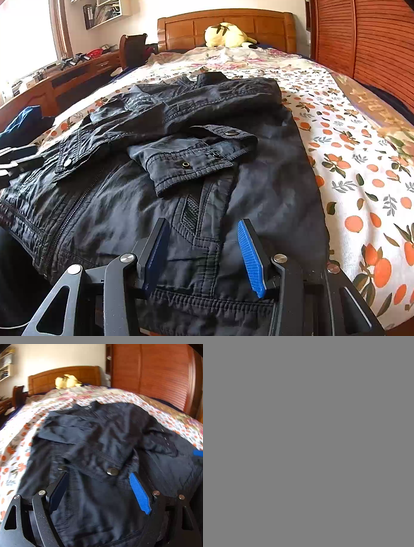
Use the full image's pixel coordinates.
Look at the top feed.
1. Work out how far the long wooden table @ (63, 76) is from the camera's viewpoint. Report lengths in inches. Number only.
40.2
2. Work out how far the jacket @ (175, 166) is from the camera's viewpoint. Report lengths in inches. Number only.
7.3
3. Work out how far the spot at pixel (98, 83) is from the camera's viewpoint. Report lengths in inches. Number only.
56.3
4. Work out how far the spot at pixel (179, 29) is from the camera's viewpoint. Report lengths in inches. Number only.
59.7
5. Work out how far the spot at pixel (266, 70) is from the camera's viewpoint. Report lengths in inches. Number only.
28.5
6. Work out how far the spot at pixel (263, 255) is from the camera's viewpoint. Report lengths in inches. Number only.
3.1
